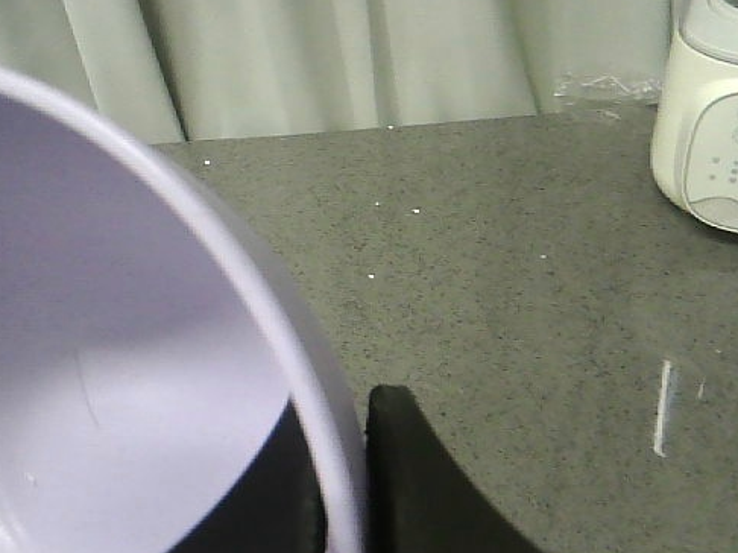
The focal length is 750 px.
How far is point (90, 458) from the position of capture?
15.5 centimetres

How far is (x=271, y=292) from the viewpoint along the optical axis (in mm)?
95

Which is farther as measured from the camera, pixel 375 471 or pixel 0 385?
pixel 0 385

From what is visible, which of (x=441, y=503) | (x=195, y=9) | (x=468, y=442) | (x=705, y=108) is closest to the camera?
(x=441, y=503)

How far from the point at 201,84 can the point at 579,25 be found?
16.95 inches

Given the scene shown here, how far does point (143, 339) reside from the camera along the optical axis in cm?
15.2

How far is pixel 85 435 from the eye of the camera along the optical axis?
0.511ft

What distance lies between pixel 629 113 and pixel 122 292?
2.563 feet

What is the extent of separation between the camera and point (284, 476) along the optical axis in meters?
0.087

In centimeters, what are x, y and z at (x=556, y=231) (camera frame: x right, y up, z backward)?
(17.2, 4.1, -69.1)

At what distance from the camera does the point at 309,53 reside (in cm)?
82.9

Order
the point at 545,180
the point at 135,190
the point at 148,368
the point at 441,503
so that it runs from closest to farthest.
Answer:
the point at 441,503, the point at 135,190, the point at 148,368, the point at 545,180

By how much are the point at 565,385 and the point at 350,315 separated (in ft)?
0.608

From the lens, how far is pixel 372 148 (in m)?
0.838

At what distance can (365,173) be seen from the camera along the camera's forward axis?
800 millimetres

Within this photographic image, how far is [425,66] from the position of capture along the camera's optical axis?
0.839 metres

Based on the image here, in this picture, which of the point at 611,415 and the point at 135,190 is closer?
the point at 135,190

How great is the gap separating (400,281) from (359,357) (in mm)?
95

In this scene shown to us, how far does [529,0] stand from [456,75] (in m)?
0.108

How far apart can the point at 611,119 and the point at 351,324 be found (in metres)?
0.402

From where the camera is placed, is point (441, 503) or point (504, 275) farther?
point (504, 275)

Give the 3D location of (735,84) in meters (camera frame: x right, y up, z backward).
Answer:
(0.273, 0.144, -0.563)

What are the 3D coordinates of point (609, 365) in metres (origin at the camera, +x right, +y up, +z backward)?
(0.180, -0.066, -0.567)
